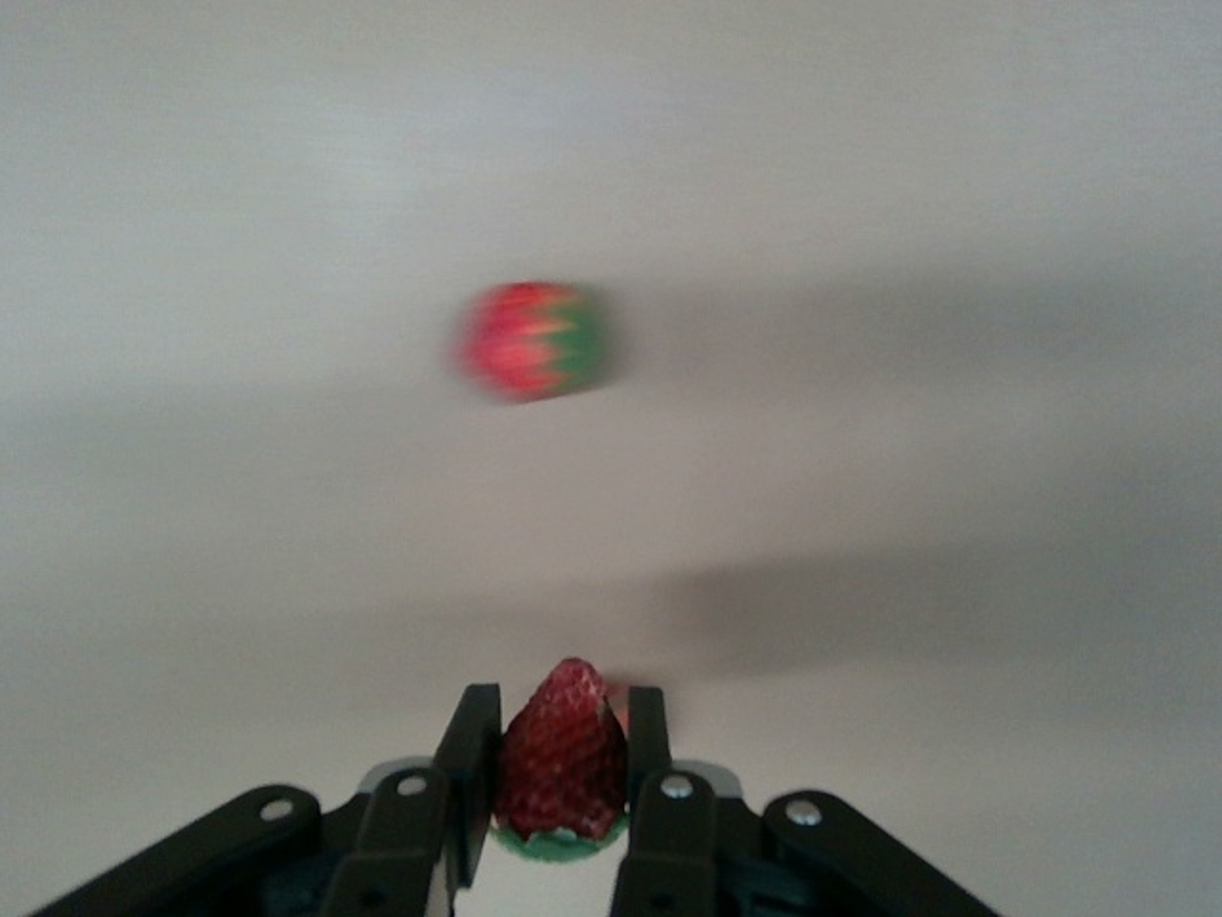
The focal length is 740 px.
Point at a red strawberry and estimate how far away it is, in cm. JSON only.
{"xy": [562, 753], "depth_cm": 13.5}
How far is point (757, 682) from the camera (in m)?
0.231
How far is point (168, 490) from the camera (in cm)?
23.2
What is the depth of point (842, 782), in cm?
23.9
